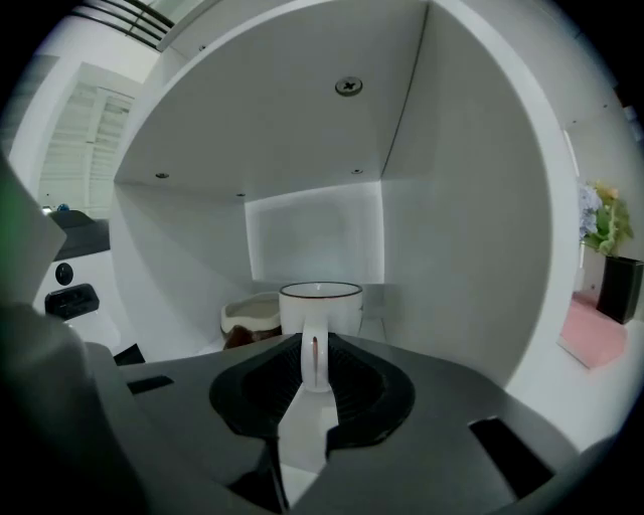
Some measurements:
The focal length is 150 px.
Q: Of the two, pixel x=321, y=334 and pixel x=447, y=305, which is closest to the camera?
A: Pixel x=447, y=305.
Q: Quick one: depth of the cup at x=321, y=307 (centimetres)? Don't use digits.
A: Eleven centimetres.
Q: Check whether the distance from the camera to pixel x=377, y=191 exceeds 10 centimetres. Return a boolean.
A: True
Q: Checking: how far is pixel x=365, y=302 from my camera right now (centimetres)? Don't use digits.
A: Twenty-six centimetres.
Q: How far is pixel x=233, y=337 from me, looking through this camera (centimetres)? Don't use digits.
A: Thirteen centimetres.
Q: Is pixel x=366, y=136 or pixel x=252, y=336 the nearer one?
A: Pixel x=366, y=136.
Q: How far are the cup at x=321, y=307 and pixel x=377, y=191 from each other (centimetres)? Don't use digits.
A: Twenty centimetres.
